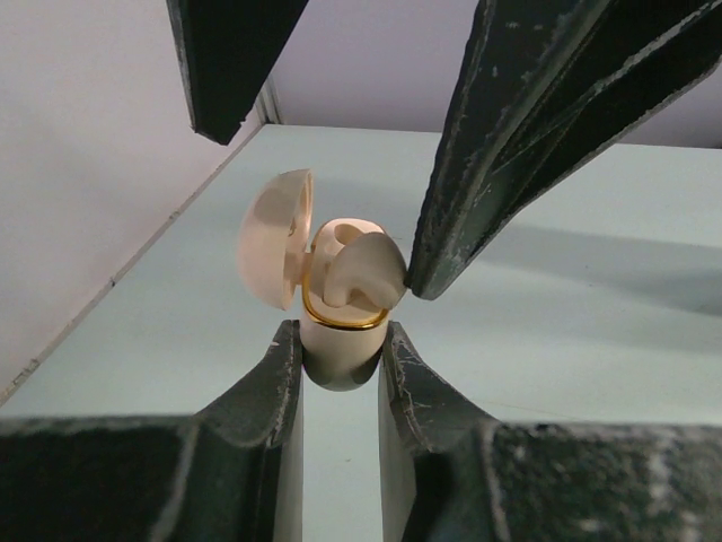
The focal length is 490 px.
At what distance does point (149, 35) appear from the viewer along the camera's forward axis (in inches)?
24.27

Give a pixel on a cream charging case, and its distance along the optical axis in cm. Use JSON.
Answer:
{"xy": [339, 359], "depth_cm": 11.2}

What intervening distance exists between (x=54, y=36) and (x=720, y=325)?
713 mm

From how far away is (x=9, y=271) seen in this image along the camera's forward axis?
495 millimetres

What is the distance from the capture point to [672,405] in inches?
15.28

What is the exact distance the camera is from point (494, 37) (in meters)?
0.070

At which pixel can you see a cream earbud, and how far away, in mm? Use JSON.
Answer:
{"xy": [367, 270], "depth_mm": 111}

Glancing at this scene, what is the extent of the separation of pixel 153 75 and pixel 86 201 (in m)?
0.194

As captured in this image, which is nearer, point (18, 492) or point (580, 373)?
point (18, 492)

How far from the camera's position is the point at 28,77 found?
1.593ft

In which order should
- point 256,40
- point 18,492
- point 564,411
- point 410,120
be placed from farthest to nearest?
point 410,120 → point 564,411 → point 256,40 → point 18,492

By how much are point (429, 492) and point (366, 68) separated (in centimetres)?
80.3

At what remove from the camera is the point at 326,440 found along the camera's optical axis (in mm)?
82

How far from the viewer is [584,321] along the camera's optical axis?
0.458m

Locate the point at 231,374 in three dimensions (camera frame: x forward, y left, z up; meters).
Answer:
(0.470, 0.126, -0.100)

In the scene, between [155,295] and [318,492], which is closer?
[318,492]

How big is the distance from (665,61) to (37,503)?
4.73 inches

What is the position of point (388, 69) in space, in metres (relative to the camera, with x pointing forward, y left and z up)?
(0.752, -0.043, 0.312)

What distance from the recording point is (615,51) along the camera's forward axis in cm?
8.4
